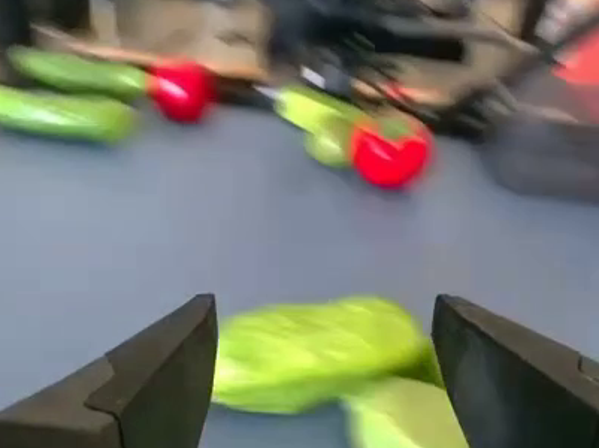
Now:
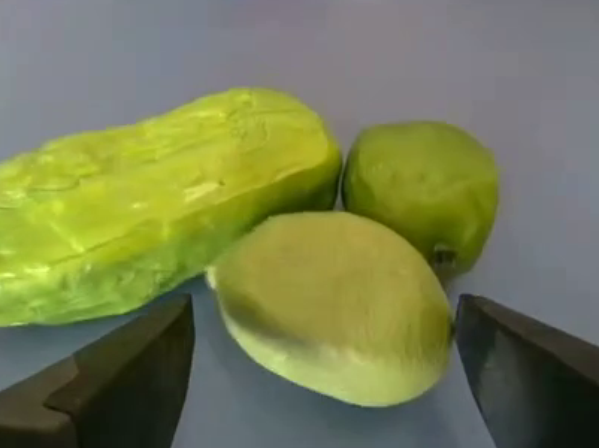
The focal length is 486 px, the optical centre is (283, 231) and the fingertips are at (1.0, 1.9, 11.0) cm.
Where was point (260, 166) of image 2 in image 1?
[384, 344]
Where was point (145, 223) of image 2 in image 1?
[321, 364]
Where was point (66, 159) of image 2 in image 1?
[283, 320]
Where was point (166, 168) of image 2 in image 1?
[335, 336]
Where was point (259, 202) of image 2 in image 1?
[380, 364]
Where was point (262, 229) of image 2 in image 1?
[393, 384]
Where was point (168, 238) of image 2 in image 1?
[330, 374]
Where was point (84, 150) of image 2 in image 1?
[291, 318]
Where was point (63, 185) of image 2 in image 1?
[282, 335]
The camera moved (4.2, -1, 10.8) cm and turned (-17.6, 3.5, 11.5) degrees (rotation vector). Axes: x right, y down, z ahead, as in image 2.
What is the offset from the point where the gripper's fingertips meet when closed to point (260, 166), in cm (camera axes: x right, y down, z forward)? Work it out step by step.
Same point in image 1: (384, 344)
Lens distortion: small
Without the rotation = (384, 344) rotated by (17.6, -3.5, -11.5) degrees = (357, 174)
Shift in x = 357 - 260 = 97 px
Pixels from centre = 357 - 283 = 74 px
Depth = (focal length · move right - pixels from centre · move ahead) / shift = (486 · 4.2 - 74 · 10.8) / 97 = (2041.2 - 799.2) / 97 = 1242 / 97 = 12.8 cm
Right of the camera = (x - centre x) · depth / focal length = (260 - 283) · 12.8 / 486 = -0.6 cm
Down from the camera = (y - centre y) · depth / focal length = (166 - 231) · 12.8 / 486 = -1.7 cm
From the fingertips = (right, down, depth) - fingertips = (-0.6, -1.7, 12.8) - (1.0, 1.9, 11.0) = (-1.6, -3.6, 1.8) cm
If I closed now, would that point be between the fingertips? no
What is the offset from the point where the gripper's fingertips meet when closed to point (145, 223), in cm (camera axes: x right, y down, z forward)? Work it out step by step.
Same point in image 1: (321, 364)
Lens distortion: small
Without the rotation = (321, 364) rotated by (17.6, -3.5, -11.5) degrees = (301, 205)
Shift in x = 301 - 145 = 156 px
Pixels from centre = 301 - 283 = 18 px
Depth = (focal length · move right - pixels from centre · move ahead) / shift = (486 · 4.2 - 18 · 10.8) / 156 = (2041.2 - 194.4) / 156 = 1846.8 / 156 = 11.8 cm
Right of the camera = (x - centre x) · depth / focal length = (145 - 283) · 11.8 / 486 = -3.4 cm
Down from the camera = (y - centre y) · depth / focal length = (223 - 231) · 11.8 / 486 = -0.2 cm
From the fingertips = (right, down, depth) - fingertips = (-3.4, -0.2, 11.8) - (1.0, 1.9, 11.0) = (-4.4, -2.1, 0.8) cm
If I closed now, would that point be between the fingertips? no
